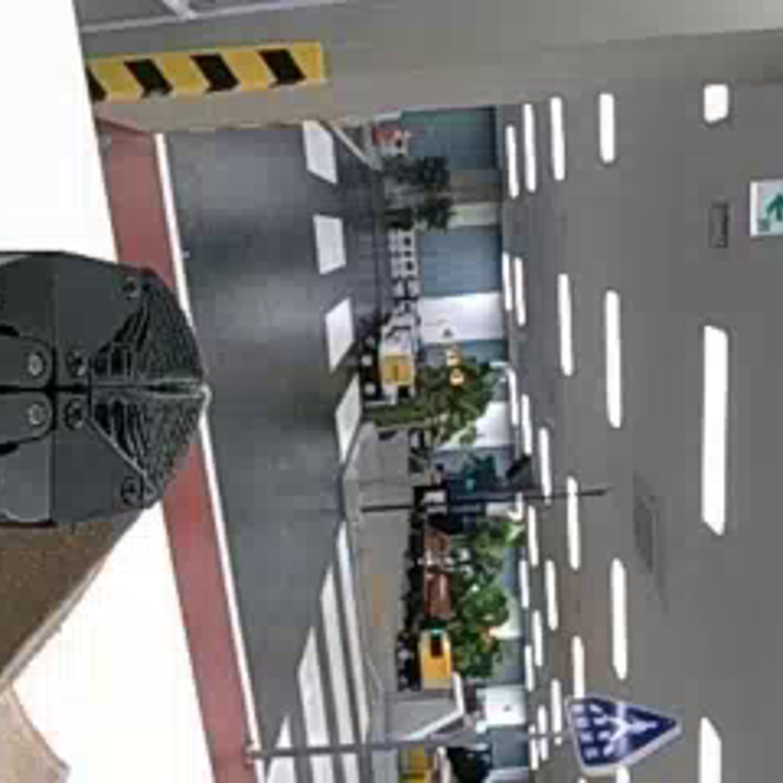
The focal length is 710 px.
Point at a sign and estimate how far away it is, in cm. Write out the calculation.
Location: (621, 732)
Endpoints: (572, 735), (680, 735)
Size in the image = 680 - 572 = 108 px
Physical size ~ 48.7 cm
Distance from the camera = focal length * physical size / size in the image = 710 * 48.7 / 108 = 320.2 cm
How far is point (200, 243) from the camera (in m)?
3.362
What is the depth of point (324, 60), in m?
1.967
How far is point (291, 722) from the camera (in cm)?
427.0
